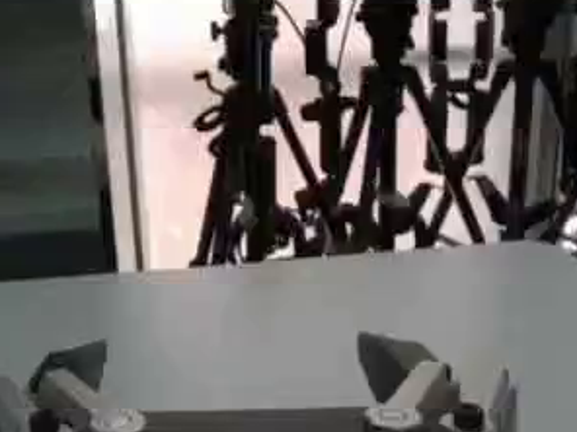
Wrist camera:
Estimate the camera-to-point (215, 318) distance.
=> 45 centimetres.
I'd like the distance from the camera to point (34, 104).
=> 127 centimetres.
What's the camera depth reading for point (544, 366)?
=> 39 centimetres.
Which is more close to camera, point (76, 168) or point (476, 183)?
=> Point (76, 168).
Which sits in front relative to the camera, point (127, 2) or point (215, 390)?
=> Point (215, 390).
